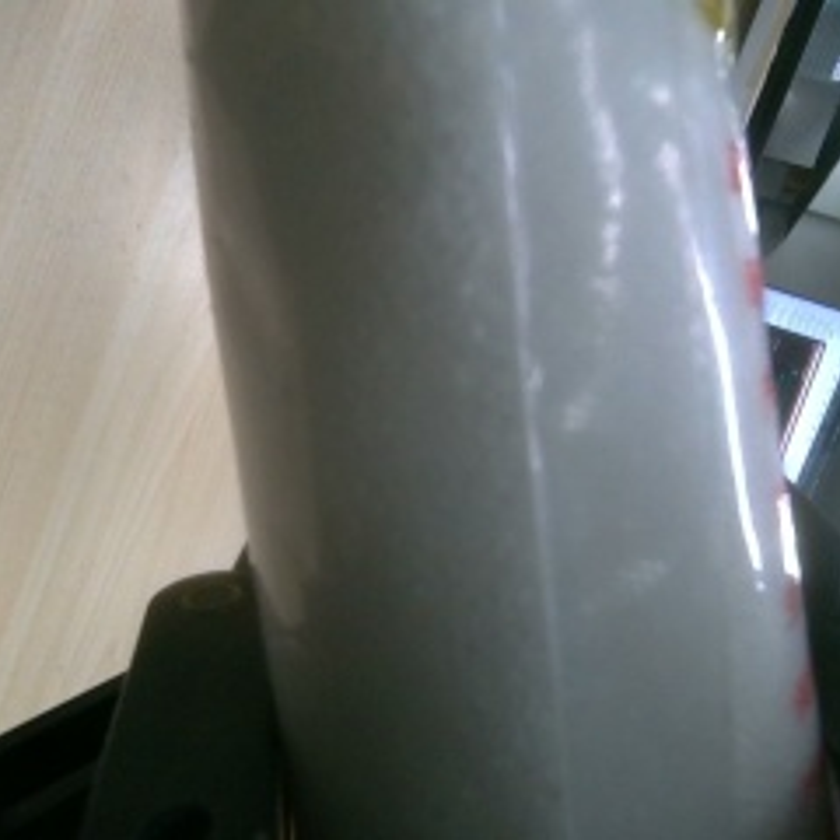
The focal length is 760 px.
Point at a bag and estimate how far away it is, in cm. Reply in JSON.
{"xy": [495, 400], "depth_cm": 5.6}
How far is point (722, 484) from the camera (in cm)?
6.1
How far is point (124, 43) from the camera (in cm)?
21.0
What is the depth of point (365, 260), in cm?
5.6
